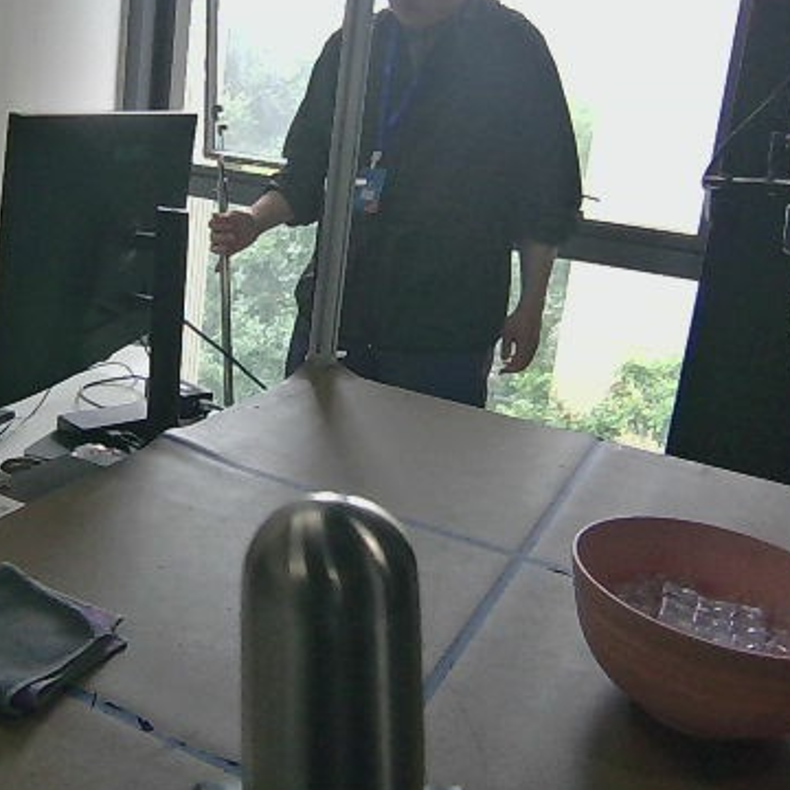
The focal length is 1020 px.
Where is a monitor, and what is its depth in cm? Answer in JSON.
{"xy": [91, 238], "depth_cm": 120.8}
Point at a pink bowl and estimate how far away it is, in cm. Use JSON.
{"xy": [705, 687], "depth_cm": 63.6}
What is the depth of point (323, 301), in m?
1.426
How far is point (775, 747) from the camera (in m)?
0.692
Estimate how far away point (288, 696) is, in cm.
12.9
